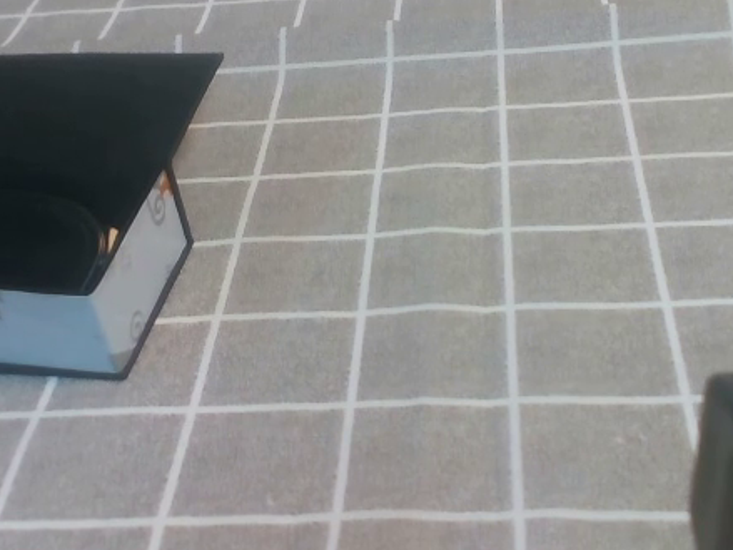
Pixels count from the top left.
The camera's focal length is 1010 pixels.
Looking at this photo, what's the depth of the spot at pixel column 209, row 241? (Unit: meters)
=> 0.375
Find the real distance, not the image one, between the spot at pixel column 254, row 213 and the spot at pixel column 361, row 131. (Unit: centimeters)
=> 6.3
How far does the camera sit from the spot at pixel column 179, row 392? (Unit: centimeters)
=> 32.0
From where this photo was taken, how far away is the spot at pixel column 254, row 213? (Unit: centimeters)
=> 38.4
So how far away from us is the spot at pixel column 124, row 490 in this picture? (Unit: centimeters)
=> 29.4
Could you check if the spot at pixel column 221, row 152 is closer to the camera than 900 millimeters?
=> yes
